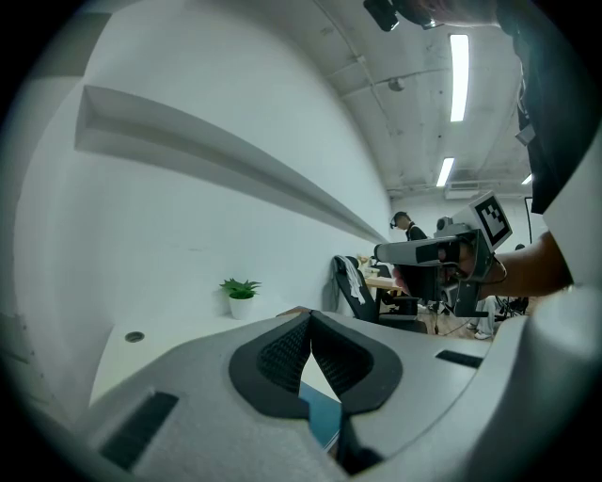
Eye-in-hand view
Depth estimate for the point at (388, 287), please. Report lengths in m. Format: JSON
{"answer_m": 1.407}
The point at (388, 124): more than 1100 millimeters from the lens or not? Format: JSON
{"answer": true}
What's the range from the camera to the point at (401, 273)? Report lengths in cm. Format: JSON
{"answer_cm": 18.2}
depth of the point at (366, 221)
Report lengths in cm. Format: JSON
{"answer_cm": 173.9}
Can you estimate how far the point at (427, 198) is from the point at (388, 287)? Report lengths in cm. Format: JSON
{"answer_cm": 390.2}
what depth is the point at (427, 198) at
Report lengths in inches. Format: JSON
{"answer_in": 135.2}
